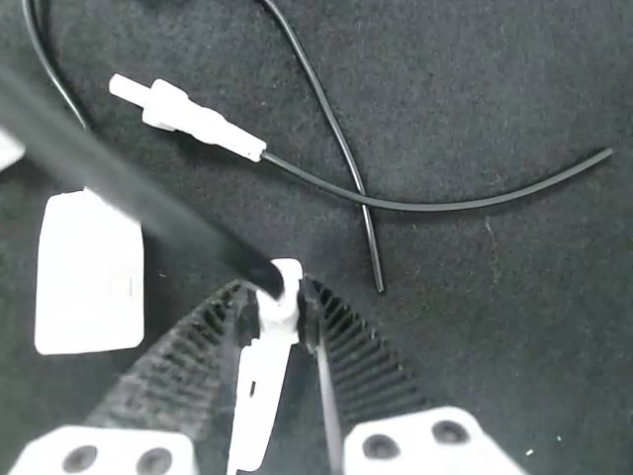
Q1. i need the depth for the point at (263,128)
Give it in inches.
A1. about 6.3 inches

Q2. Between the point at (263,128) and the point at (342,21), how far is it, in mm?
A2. about 47 millimeters

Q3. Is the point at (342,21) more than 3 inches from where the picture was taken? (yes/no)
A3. yes

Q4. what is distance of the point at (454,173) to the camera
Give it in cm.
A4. about 15.9 centimeters

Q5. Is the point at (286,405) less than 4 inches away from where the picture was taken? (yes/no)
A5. no

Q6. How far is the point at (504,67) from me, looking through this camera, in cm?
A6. about 15.8 centimeters

